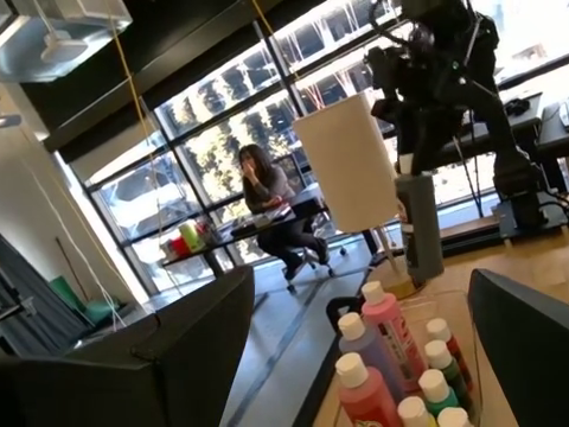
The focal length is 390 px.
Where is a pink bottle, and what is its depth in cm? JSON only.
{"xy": [383, 314], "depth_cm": 50.8}
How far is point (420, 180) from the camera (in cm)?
47.3
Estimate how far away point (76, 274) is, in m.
4.616
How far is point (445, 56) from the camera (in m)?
0.451
